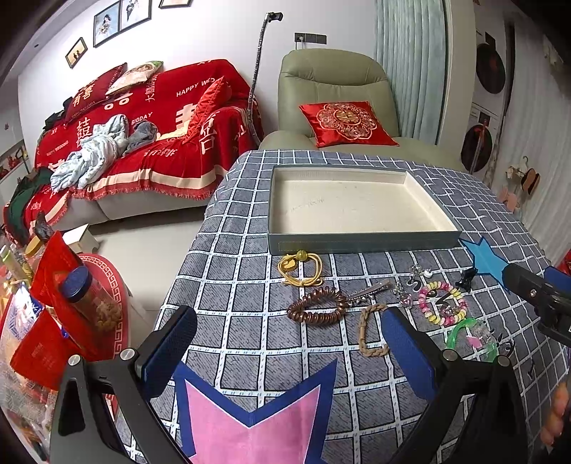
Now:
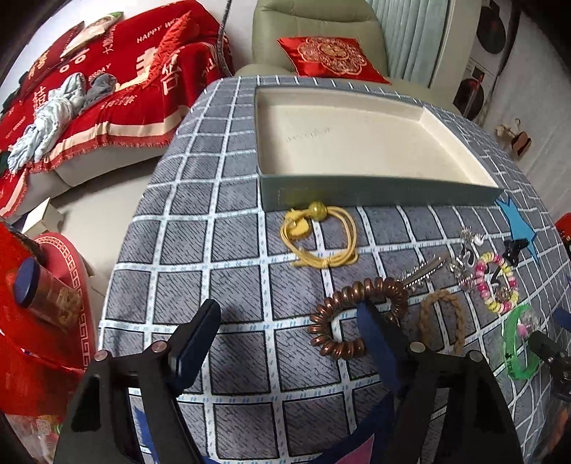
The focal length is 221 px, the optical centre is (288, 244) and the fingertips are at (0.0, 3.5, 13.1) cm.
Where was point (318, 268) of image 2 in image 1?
[297, 286]
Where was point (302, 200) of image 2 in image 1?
[293, 249]
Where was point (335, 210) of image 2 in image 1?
[313, 255]
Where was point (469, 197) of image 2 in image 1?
[431, 242]
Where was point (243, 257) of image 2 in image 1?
[256, 278]
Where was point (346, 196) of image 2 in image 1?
[323, 246]
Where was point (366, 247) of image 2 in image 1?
[330, 277]
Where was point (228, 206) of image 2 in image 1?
[250, 251]
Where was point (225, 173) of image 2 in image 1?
[249, 230]
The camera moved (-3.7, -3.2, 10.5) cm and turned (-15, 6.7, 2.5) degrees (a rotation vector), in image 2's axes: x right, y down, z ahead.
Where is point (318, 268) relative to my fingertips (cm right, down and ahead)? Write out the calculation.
Match in image 1: (297, 286)
Lens distortion: small
With the camera's turn undone = (297, 286) rotated by (15, -6.7, -2.5) degrees = (272, 228)
Disparity in x = 272 - 318 = -46 px
Pixels from centre = 272 - 288 = -16 px
Depth = (focal length · move right - pixels from centre · move ahead) / disparity = (221 · (-3.7) - (-16) · 10.5) / (-46) = (-817.7 - (-168)) / (-46) = -649.7 / (-46) = 14.1 cm
Right of the camera = (x - centre x) · depth / focal length = (318 - 288) · 14.1 / 221 = 1.9 cm
Down from the camera = (y - centre y) · depth / focal length = (268 - 244) · 14.1 / 221 = 1.5 cm
Offset = (right, down, depth) - fingertips = (1.9, 1.5, 14.1) - (0.0, 3.5, 13.1) = (1.9, -2.0, 1.0) cm
Between the fingers? maybe
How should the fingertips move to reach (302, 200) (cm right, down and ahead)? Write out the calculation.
Match in image 1: (293, 249)
Lens distortion: small
With the camera's turn undone = (293, 249) rotated by (15, -6.7, -2.5) degrees = (266, 190)
Disparity in x = 266 - 302 = -36 px
Pixels from centre = 266 - 288 = -22 px
Depth = (focal length · move right - pixels from centre · move ahead) / disparity = (221 · (-3.7) - (-22) · 10.5) / (-36) = (-817.7 - (-231)) / (-36) = -586.7 / (-36) = 16.3 cm
Right of the camera = (x - centre x) · depth / focal length = (302 - 288) · 16.3 / 221 = 1.0 cm
Down from the camera = (y - centre y) · depth / focal length = (200 - 244) · 16.3 / 221 = -3.2 cm
Offset = (right, down, depth) - fingertips = (1.0, -3.2, 16.3) - (0.0, 3.5, 13.1) = (1.0, -6.7, 3.2) cm
Between the fingers? no
